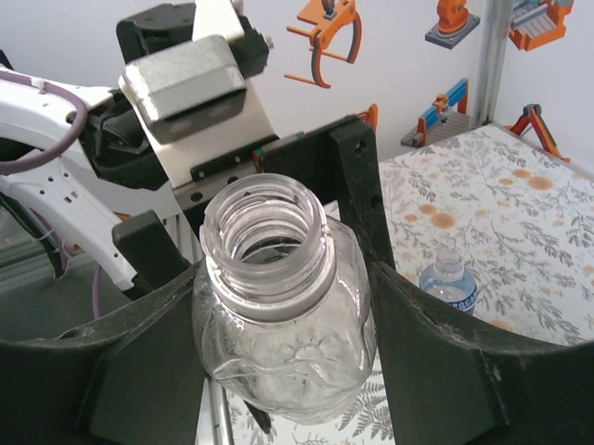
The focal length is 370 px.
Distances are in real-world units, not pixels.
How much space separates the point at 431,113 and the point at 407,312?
2.869 ft

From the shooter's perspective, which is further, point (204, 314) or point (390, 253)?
point (390, 253)

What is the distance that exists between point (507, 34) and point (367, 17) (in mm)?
319

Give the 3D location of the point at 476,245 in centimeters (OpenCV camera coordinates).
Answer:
(29.2, 4.0, 59.6)

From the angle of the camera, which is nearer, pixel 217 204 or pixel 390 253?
pixel 217 204

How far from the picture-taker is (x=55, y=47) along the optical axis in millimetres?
585

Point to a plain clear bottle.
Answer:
(279, 352)

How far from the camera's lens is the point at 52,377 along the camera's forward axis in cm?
5.0

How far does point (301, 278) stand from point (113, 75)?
667mm

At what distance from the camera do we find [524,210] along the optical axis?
0.630 m

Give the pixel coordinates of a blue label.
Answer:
(463, 302)

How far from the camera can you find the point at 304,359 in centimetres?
11.4

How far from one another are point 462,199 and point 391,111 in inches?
10.99

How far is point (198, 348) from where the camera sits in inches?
4.43

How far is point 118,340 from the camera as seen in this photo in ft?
0.222

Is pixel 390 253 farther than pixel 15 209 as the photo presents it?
No

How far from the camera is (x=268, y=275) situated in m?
0.098

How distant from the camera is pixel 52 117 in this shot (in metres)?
0.304

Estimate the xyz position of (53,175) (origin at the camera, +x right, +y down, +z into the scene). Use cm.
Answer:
(-29.2, -5.4, 43.0)
